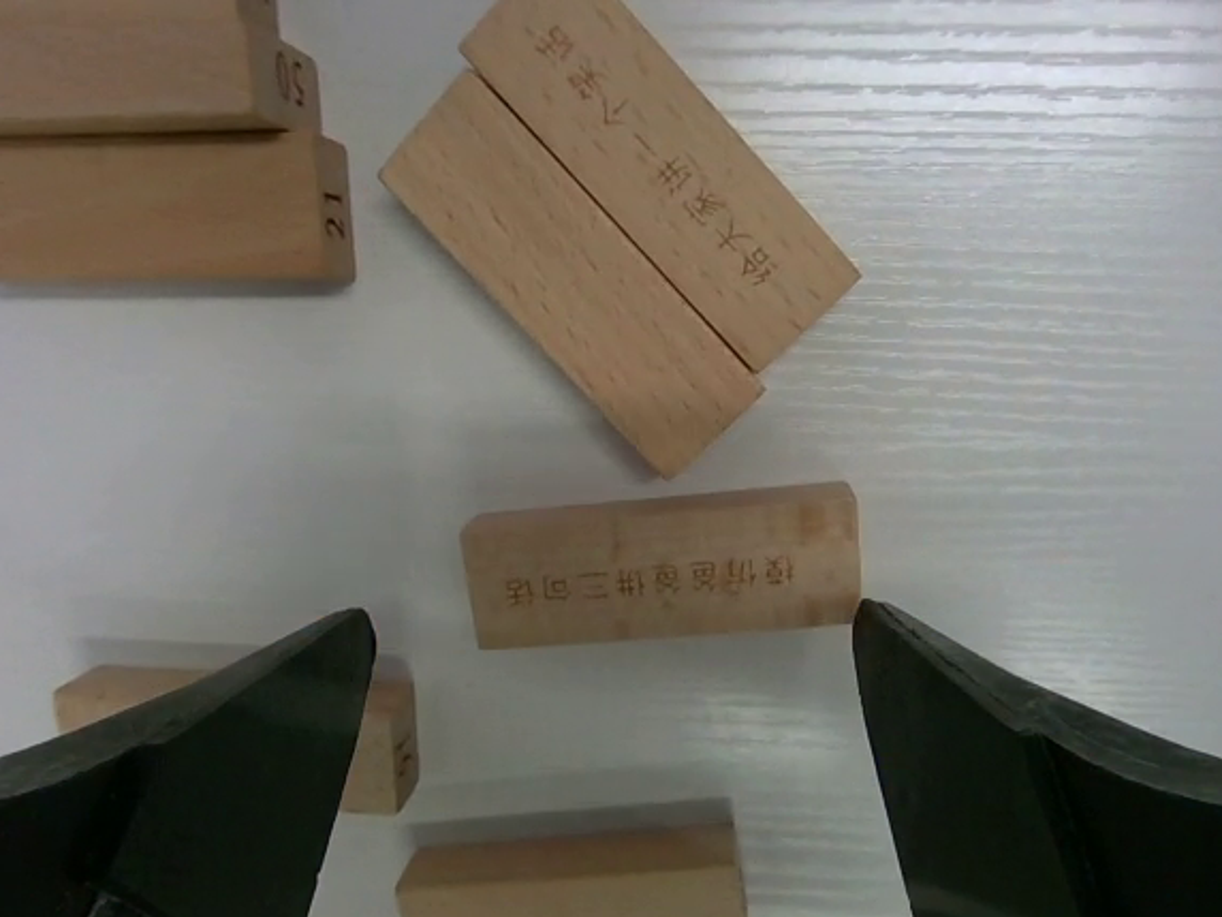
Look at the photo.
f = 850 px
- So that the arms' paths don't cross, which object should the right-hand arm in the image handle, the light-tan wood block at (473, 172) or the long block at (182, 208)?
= the light-tan wood block
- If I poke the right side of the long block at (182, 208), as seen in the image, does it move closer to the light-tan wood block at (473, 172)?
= no
